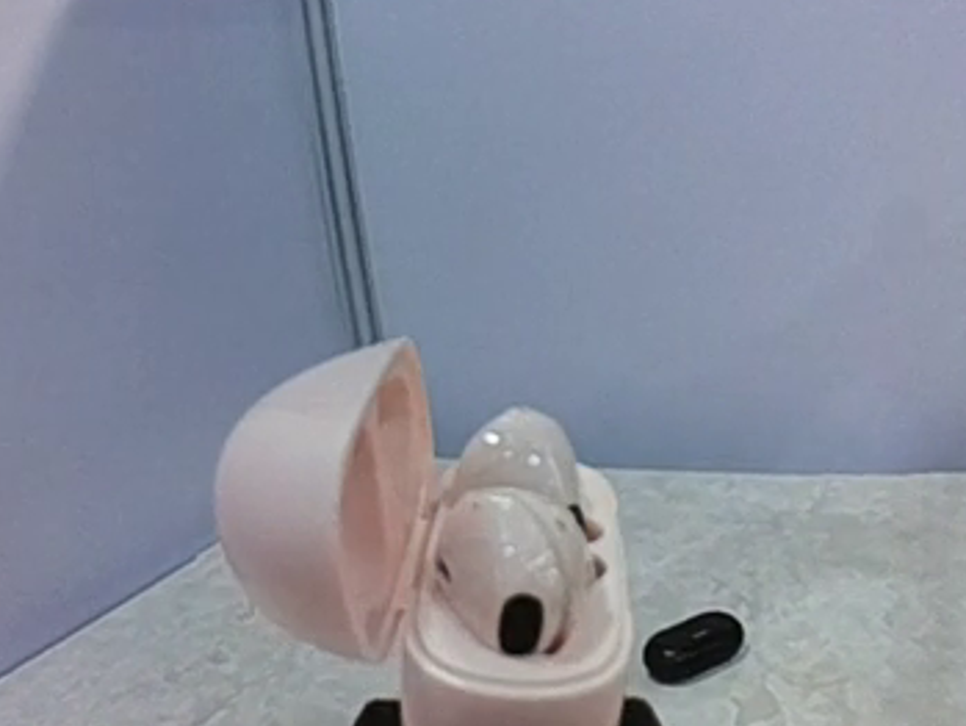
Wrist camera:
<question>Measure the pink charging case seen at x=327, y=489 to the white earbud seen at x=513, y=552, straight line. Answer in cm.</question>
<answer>1.8 centimeters</answer>
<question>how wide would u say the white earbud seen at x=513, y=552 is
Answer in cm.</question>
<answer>1.4 centimeters</answer>
